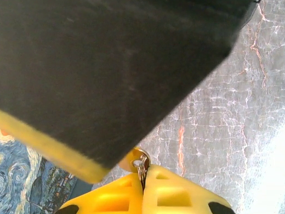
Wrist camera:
What's the camera's distance to the spot at pixel [77, 112]? Tell me briefly. Answer: The camera is 4.2 cm from the spot at pixel [77, 112].
What's the distance from my viewpoint to the spot at pixel [180, 131]? Tell me briefly. Answer: Approximately 30.5 cm.
Which has the lower depth value, the spot at pixel [244, 210] or the spot at pixel [154, 24]? Tell me briefly. Answer: It looks like the spot at pixel [154, 24] is nearer.
What's the z-distance of the spot at pixel [241, 35] from the camera? Tell me briefly. Answer: It's about 31.0 cm away.
The spot at pixel [170, 180] further away than the spot at pixel [221, 165]? Answer: No.
